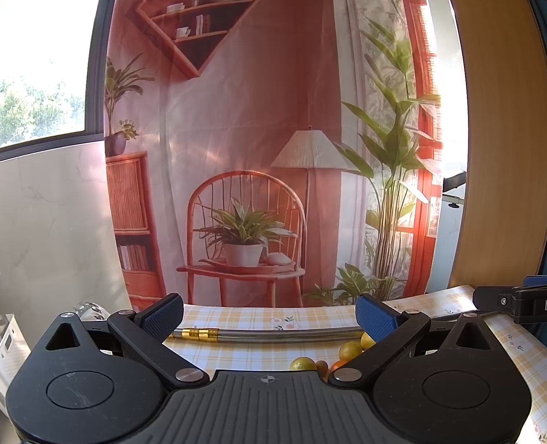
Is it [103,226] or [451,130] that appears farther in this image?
[103,226]

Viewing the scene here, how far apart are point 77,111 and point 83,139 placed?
256 millimetres

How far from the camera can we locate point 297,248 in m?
0.920

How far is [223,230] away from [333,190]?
0.395 meters

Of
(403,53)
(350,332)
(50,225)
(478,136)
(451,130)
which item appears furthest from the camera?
(50,225)

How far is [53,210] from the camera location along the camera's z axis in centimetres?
91.2

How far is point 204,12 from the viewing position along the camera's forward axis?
699 millimetres

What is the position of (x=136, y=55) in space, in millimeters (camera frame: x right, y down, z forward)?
(-499, -624, 752)

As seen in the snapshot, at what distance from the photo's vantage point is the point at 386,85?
0.743 m

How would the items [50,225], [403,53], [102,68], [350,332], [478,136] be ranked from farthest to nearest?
[102,68] → [50,225] → [403,53] → [478,136] → [350,332]

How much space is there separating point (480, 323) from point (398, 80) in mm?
904

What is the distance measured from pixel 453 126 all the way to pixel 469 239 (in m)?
0.402

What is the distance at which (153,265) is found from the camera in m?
0.957

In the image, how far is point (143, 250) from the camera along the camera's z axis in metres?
0.943

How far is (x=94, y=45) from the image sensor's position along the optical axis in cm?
94.7

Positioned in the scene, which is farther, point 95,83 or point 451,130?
point 95,83

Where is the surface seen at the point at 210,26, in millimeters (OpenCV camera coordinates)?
(-209, -671, 714)

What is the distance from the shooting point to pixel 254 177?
0.854 meters

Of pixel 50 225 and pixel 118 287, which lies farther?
pixel 118 287

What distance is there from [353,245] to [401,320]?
842 millimetres

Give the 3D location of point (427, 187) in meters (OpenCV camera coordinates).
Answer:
(0.540, -0.123, 0.823)

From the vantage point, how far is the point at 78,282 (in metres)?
1.041

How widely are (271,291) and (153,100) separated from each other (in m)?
0.808
